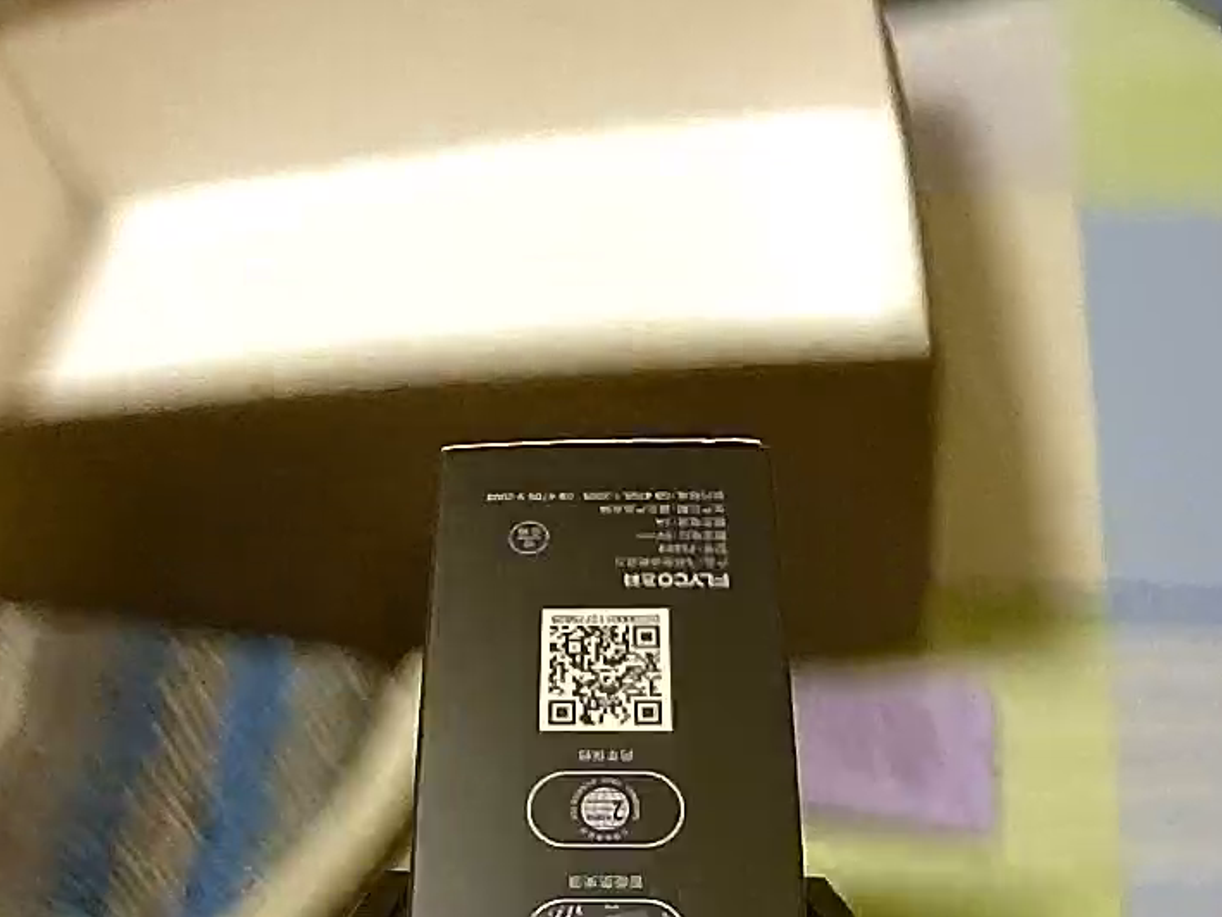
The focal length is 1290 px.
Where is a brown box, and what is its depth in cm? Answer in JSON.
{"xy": [169, 293], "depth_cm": 47.5}
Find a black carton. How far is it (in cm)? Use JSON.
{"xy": [609, 869], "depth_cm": 12.5}
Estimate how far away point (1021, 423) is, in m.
0.37
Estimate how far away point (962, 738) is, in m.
0.31
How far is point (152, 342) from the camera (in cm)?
45.9
